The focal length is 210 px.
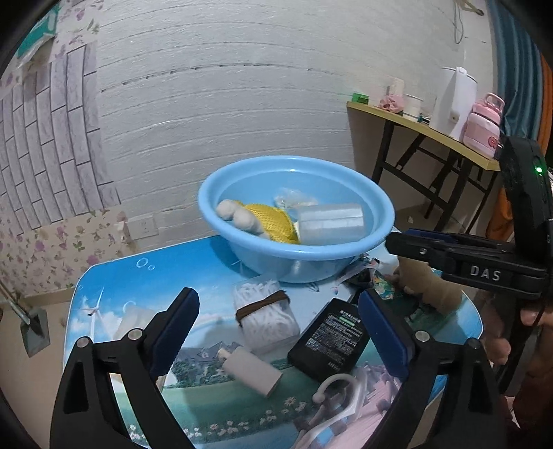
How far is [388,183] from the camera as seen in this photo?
1108mm

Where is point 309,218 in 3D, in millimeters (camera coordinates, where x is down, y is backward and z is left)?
(-11, -180, -27)

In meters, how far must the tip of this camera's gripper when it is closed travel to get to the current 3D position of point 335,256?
0.067

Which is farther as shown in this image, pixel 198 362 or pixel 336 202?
pixel 336 202

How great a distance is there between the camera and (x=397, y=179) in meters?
1.119

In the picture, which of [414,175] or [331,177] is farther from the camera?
[414,175]

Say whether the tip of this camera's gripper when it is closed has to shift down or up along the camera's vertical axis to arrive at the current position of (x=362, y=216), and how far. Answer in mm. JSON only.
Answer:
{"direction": "up", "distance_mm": 48}

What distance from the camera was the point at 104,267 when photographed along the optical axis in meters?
0.255

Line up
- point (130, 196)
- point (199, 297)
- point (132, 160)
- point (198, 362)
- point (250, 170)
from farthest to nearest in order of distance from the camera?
point (130, 196) > point (132, 160) > point (250, 170) > point (199, 297) > point (198, 362)

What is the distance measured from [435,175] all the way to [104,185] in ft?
6.460

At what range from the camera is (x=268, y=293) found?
0.210m

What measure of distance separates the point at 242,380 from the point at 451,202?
776 mm

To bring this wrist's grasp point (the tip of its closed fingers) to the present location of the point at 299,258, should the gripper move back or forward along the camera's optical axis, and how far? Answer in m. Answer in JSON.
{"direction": "forward", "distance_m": 0.043}

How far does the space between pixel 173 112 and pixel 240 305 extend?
591 mm

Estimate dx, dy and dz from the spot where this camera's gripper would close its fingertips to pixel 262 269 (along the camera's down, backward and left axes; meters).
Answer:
(0.009, -0.109, 0.017)

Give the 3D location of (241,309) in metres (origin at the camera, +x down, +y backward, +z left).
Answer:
(0.077, -0.196, 0.036)

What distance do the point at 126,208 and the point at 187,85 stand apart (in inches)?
18.10

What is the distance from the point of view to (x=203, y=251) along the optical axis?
300mm

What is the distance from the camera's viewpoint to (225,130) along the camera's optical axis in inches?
24.09

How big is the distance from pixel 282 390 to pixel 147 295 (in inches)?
7.88

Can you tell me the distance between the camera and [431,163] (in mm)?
1167

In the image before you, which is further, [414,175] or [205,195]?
[414,175]

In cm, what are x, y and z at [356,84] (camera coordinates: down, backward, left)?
(-58.4, -65.7, -31.2)

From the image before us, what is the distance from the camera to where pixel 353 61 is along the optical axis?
23.03 inches

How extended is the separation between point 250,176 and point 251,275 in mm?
167

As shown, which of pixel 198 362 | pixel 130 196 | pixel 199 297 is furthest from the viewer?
pixel 130 196

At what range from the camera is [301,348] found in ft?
0.566
